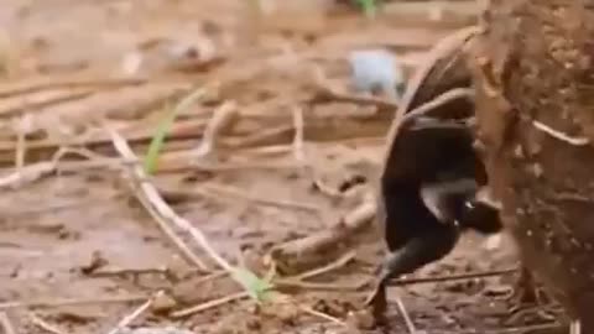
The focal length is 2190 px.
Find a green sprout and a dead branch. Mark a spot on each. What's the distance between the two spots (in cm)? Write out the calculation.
Green sprout: at (166, 128), depth ≈ 26.1 cm
Dead branch: at (161, 204), depth ≈ 25.1 cm
Gap across the image ≈ 0.9 cm
Depth gap = 26.1 - 25.1 = 1.0 cm
Total distance = √(gap across the image² + depth gap²) = √(0.9² + 1.0²) = 1.3 cm
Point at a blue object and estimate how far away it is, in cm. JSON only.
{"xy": [376, 72], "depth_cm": 28.4}
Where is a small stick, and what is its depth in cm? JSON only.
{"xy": [449, 277], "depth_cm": 23.1}
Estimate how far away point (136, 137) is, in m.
0.27
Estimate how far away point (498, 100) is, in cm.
19.8
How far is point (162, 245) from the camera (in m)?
0.24
